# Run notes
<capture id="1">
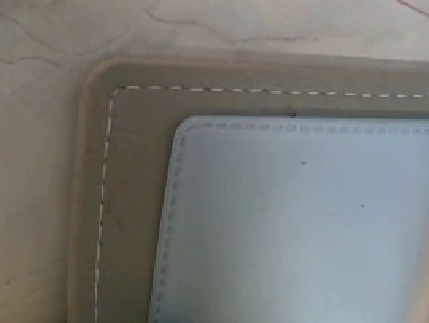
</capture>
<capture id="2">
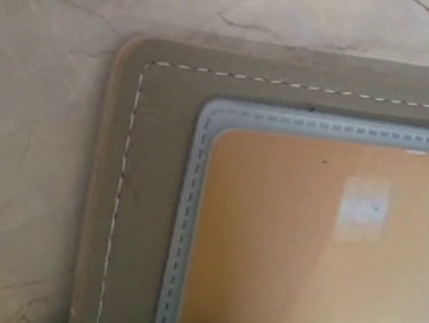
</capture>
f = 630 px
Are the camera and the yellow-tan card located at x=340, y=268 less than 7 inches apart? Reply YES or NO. YES.
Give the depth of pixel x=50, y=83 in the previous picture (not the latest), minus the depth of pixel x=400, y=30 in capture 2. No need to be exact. -1 inch.
